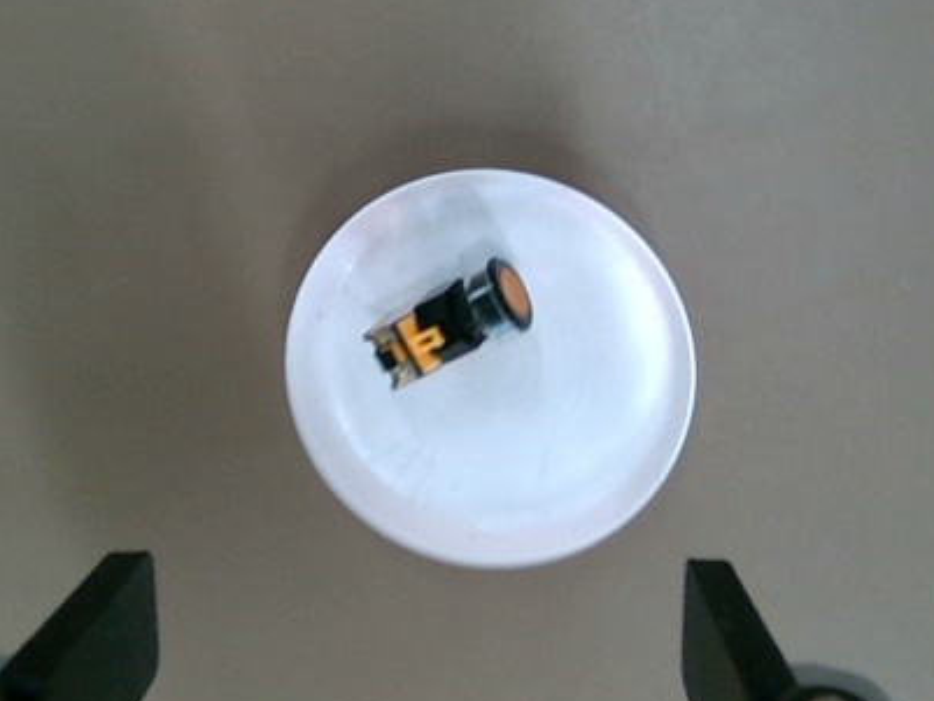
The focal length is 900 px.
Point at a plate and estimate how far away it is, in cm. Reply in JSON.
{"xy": [515, 457], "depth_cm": 42.3}
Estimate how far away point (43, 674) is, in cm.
11.4
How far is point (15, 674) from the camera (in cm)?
11.4
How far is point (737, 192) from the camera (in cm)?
39.5
